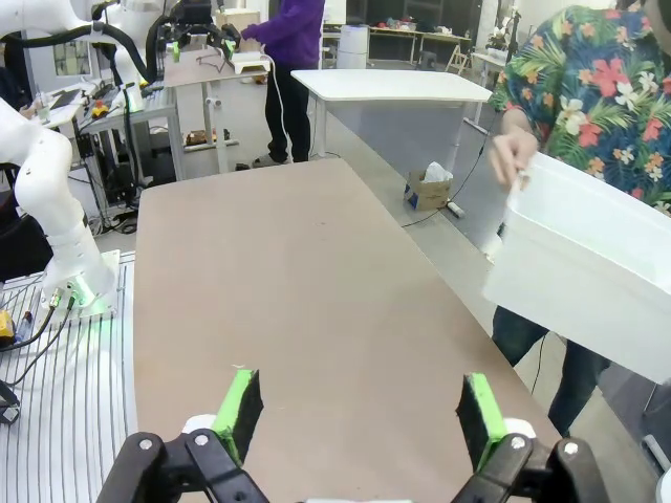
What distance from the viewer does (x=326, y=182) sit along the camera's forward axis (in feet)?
3.261

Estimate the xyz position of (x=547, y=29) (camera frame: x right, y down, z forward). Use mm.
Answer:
(420, -464, 555)

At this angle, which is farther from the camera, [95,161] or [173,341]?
[95,161]

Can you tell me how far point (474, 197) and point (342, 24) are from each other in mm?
3602

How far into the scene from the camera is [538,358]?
65.87 inches

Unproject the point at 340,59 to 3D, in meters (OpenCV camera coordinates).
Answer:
(0.055, -2.845, 4.673)

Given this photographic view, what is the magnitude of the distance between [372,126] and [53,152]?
3.551 m

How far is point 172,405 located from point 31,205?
19.32 inches

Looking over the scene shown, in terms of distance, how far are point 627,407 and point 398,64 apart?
5950 millimetres

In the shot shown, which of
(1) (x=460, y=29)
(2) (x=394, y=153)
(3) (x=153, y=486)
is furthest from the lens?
(1) (x=460, y=29)

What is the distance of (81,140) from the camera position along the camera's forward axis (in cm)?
185.0

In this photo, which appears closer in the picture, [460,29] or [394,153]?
[394,153]

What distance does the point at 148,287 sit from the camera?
26.44 inches

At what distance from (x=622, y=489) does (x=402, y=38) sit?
665.5cm

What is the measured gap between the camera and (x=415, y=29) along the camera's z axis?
5492 mm

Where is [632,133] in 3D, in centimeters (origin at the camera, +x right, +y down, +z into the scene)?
(50.8, -22.3, 47.0)

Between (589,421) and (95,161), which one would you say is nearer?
(589,421)

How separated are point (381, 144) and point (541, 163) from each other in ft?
10.064

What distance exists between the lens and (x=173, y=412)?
1.600ft

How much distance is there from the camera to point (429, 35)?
5534 millimetres

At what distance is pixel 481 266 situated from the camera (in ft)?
7.081

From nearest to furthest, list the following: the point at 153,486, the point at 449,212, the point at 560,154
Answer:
the point at 153,486, the point at 560,154, the point at 449,212

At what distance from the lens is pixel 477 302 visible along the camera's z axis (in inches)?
76.59
